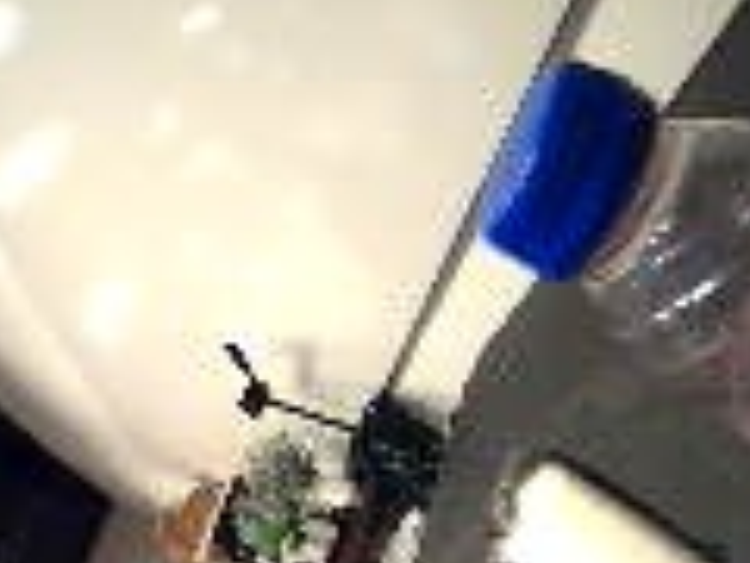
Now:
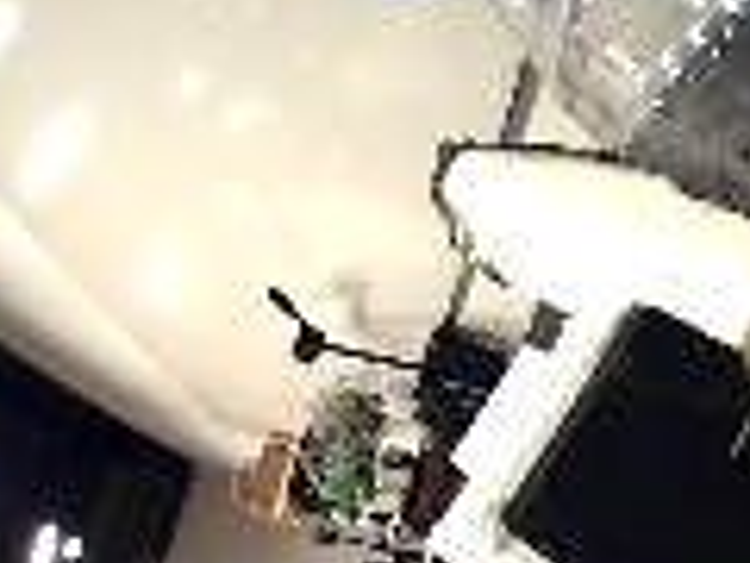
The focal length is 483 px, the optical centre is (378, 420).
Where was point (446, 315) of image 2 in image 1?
[387, 379]
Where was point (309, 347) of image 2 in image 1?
[254, 400]
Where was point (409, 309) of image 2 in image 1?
[353, 373]
